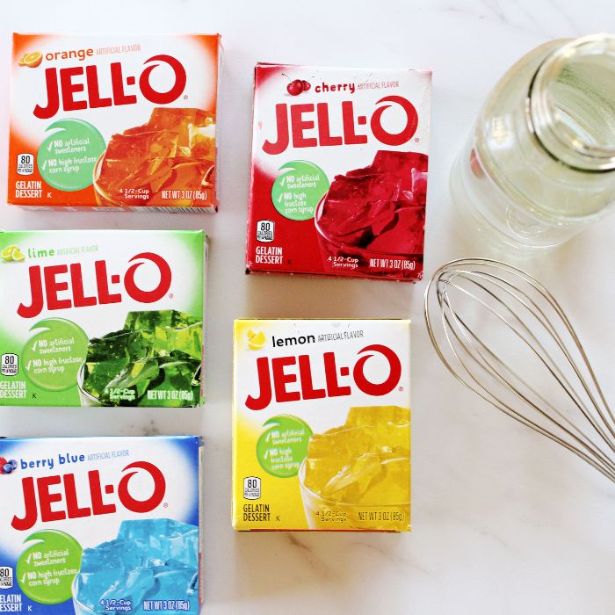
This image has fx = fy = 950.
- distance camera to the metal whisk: 38.6 centimeters.
